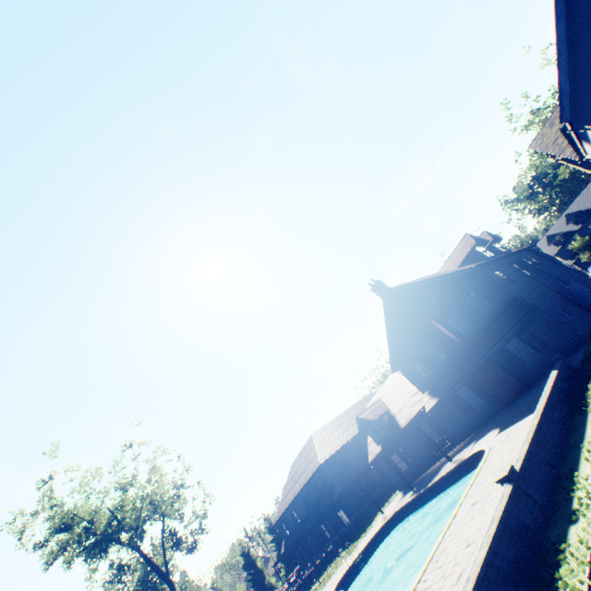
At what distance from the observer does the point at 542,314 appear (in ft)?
57.0

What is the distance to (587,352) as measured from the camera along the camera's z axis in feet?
47.5

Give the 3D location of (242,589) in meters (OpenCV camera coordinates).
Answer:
(-14.13, 78.26, 78.62)

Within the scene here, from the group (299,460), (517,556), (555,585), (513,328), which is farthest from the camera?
(299,460)

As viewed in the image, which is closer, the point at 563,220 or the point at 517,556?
the point at 517,556

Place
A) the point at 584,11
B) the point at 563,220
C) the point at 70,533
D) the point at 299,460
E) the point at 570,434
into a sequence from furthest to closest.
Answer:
the point at 563,220 > the point at 299,460 > the point at 70,533 > the point at 584,11 > the point at 570,434

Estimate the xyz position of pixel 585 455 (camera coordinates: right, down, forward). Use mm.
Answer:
(7275, 4013, 7402)

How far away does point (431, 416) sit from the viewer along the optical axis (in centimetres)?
2364

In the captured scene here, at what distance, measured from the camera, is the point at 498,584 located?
17.4 feet

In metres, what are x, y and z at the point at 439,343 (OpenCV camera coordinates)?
(10.46, 3.53, 21.53)

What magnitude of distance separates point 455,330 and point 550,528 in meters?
16.1

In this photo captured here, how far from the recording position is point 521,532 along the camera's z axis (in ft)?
20.4

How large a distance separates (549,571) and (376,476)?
35.5m

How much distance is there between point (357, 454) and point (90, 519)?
95.8 feet

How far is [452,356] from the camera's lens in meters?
21.6

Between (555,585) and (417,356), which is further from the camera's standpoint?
(417,356)

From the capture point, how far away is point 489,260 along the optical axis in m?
21.2

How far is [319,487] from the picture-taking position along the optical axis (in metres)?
36.0

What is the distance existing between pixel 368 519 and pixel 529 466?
2900cm

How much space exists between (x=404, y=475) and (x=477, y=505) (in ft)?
62.0

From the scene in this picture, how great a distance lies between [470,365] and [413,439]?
9545 mm

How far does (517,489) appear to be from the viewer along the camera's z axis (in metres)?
7.02

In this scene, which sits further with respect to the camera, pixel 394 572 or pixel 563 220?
pixel 563 220
